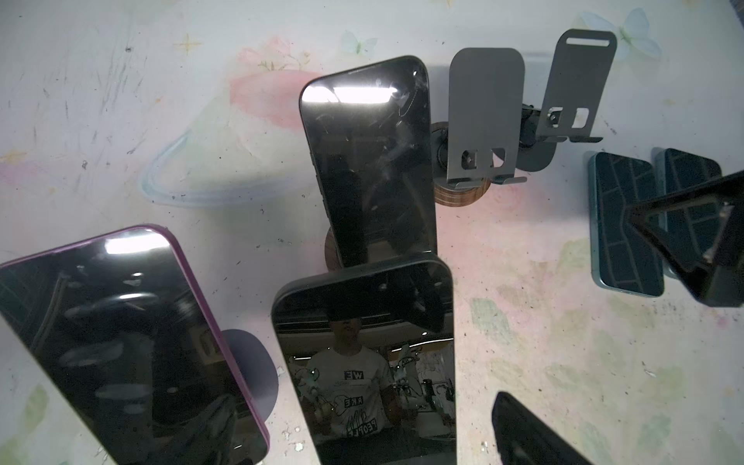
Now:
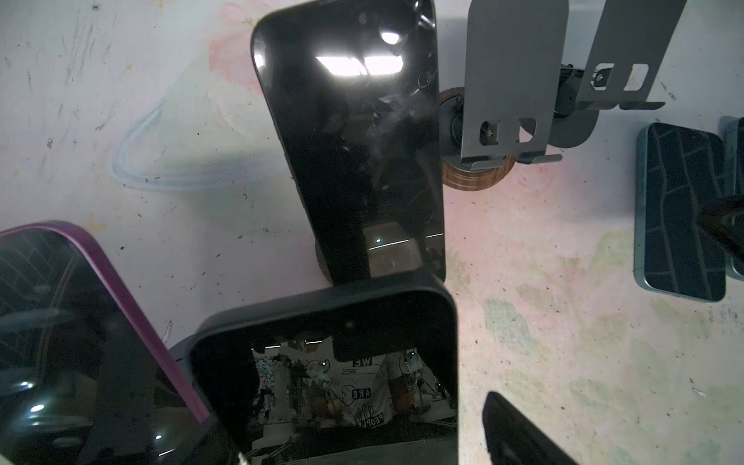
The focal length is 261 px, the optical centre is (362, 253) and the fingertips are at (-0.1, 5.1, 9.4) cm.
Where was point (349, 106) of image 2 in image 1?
[366, 141]
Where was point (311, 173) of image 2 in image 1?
[335, 190]
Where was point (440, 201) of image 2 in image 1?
[432, 213]
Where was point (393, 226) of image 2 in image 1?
[382, 245]
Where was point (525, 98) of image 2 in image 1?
[495, 130]
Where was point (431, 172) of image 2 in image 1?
[417, 193]
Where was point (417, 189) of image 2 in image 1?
[404, 208]
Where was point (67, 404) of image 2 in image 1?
[129, 376]
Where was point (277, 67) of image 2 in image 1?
[316, 113]
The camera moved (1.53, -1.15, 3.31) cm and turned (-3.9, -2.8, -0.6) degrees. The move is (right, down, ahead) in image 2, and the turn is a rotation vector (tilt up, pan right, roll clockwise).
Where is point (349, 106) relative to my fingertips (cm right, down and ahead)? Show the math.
In image 1: (366, 141)
Lens distortion: small
Corrected for the turn = (366, 141) rotated by (3.9, 2.8, 0.6) degrees = (380, 119)
Disparity in x = 380 - 349 = 31 px
Pixels from centre = 380 - 362 = 18 px
Depth = (focal length * move right - pixels from centre * move ahead) / disparity = (261 * 1.53 - 18 * 3.31) / 31 = (399.33 - 59.58) / 31 = 339.75 / 31 = 11.0 cm
Right of the camera: about -0.5 cm
Down from the camera: about -5.9 cm
Offset = (right, down, depth) - fingertips = (-0.5, -5.9, 11.0) - (-0.1, 5.1, 9.4) = (-0.4, -11.0, 1.6) cm
Between the fingers? no
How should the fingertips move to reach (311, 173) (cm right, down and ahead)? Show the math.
In image 1: (335, 190)
Lens distortion: small
Corrected for the turn = (335, 190) rotated by (3.9, 2.8, 0.6) degrees = (348, 171)
Disparity in x = 348 - 311 = 37 px
Pixels from centre = 348 - 362 = -14 px
Depth = (focal length * move right - pixels from centre * move ahead) / disparity = (261 * 1.53 - (-14) * 3.31) / 37 = (399.33 - (-46.34)) / 37 = 445.67 / 37 = 12.0 cm
Right of the camera: about -2.4 cm
Down from the camera: about -3.5 cm
Offset = (right, down, depth) - fingertips = (-2.4, -3.5, 12.0) - (-0.1, 5.1, 9.4) = (-2.3, -8.6, 2.6) cm
Between the fingers? no
